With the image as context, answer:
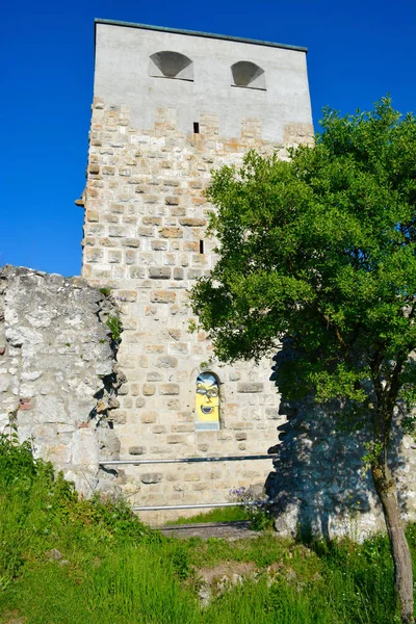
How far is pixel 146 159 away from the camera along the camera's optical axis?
36.2ft

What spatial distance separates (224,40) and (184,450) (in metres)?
9.28

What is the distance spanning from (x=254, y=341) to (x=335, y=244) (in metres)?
1.68

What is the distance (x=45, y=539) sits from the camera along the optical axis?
534cm

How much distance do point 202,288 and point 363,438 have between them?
2.81 metres

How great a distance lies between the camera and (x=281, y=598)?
5312mm

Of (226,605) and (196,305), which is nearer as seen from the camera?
(226,605)

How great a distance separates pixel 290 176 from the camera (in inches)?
230

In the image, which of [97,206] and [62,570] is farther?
[97,206]

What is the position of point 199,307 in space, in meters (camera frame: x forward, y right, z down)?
(6.71, -0.11, -0.06)

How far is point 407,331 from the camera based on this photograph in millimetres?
4914

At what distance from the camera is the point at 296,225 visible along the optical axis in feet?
17.6

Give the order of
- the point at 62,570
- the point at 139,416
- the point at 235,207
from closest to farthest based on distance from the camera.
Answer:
the point at 62,570
the point at 235,207
the point at 139,416

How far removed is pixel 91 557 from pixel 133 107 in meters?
9.05

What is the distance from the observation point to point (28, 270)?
6793 millimetres

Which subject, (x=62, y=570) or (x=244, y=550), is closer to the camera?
(x=62, y=570)

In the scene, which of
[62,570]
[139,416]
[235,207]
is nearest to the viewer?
[62,570]

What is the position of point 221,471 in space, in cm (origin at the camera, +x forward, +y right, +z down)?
(992, 24, 299)

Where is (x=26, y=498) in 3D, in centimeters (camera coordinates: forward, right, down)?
(565, -193, 199)

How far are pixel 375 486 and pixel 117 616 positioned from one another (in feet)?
9.24

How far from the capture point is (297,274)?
543 centimetres

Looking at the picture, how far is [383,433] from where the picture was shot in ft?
18.2

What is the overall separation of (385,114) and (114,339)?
4395 millimetres
